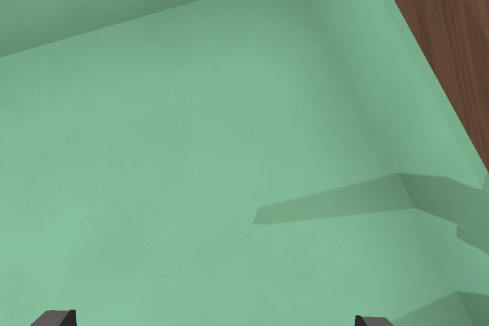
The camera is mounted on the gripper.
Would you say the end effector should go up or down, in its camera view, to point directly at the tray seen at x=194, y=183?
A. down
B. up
B

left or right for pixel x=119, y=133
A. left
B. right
A

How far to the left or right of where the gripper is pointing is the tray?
left by 9 mm

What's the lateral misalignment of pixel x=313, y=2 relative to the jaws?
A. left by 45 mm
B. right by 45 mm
B

